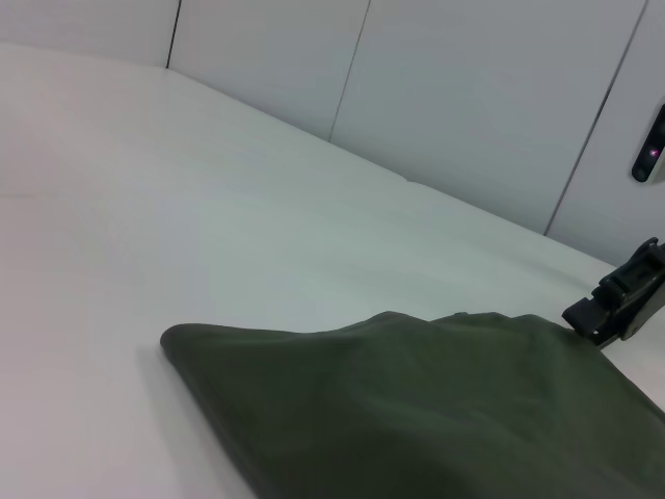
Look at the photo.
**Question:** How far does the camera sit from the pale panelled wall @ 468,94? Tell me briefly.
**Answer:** Estimated at 95.0 cm.

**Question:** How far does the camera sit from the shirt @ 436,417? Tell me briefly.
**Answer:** Estimated at 33.4 cm.

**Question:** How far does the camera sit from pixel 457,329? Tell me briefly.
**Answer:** Estimated at 45.0 cm.

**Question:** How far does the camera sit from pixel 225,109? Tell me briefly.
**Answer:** Estimated at 105.7 cm.

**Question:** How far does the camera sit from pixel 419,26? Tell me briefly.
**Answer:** Estimated at 97.9 cm.

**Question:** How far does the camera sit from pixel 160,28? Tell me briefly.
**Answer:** Estimated at 121.2 cm.

